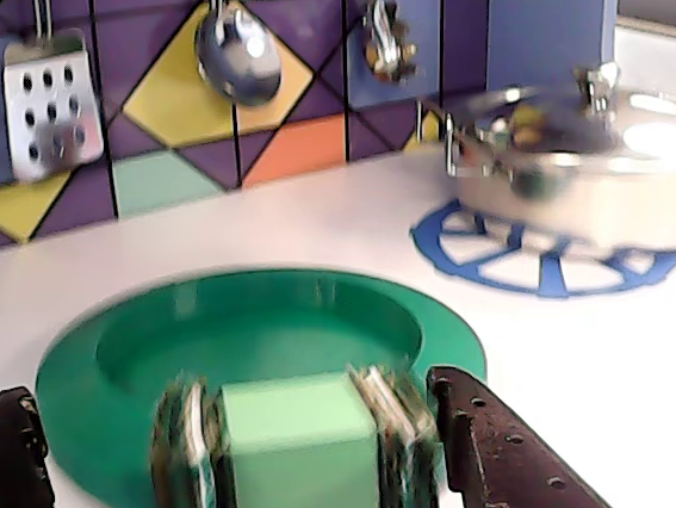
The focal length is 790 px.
**closest to cam between the surface at (576, 20) and the surface at (494, 252)?**
the surface at (494, 252)

**So how far is the surface at (576, 20) from the surface at (553, 79)?**
3.0 cm

**Give an estimate of the distance between the surface at (494, 252) and the surface at (79, 128).**
15.6 cm

**How far away does the surface at (338, 181) sit from the point where this was shot?**
36.0 cm

**I'd like to know the distance between the surface at (572, 143) and the surface at (338, 181).**
12.0 cm

**What's the distance from my viewpoint to the surface at (572, 143)?**
27.4 cm

**distance from camera to the surface at (26, 200)?**
29.8 cm

**Of the surface at (553, 79) and the surface at (79, 128), which is a longer way from the camera?**
the surface at (553, 79)

